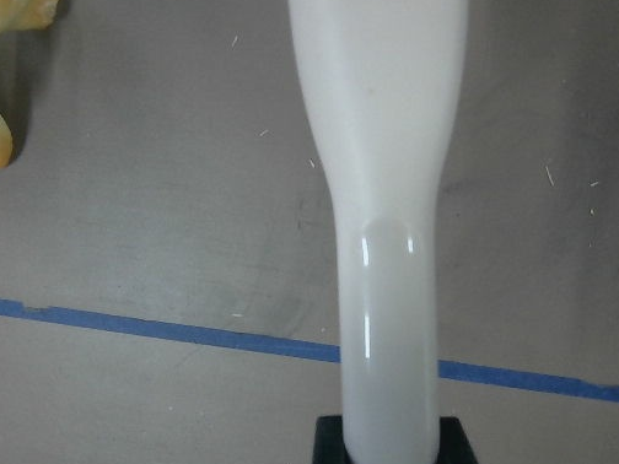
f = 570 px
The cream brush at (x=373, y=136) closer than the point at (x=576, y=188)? yep
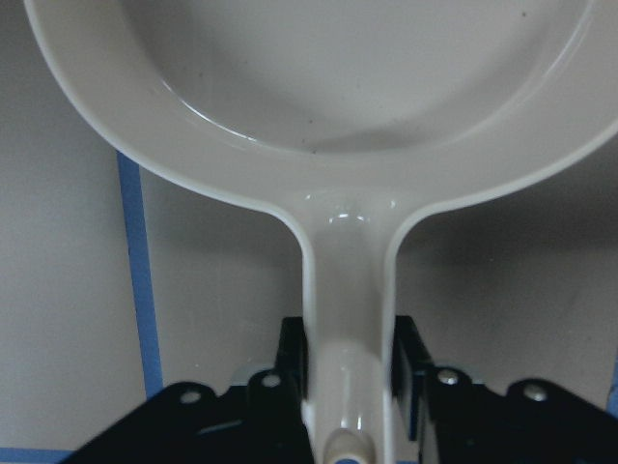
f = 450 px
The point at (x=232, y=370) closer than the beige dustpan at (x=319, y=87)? nope
